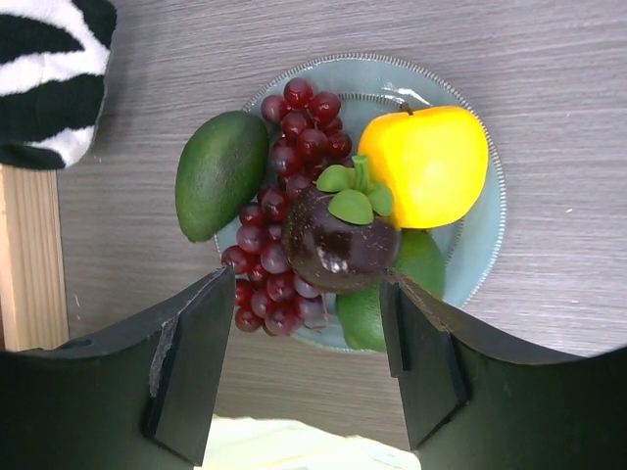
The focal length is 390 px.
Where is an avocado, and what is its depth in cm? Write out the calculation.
Position in the image: (220, 171)
Endpoints: (177, 214), (263, 122)
Size in pixels = sqrt((263 - 177)^2 + (214 - 122)^2) = 126 px
Actual size ≈ 8.7 cm
Depth = focal length * actual size / size in pixels = 390 * 8.7 / 126 = 26.9 cm
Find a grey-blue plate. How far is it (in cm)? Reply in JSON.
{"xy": [373, 83], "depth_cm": 27.0}
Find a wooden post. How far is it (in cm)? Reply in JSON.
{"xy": [31, 259], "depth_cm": 35.3}
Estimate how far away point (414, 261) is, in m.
0.234
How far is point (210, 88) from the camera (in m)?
0.321
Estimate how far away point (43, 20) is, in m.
0.235
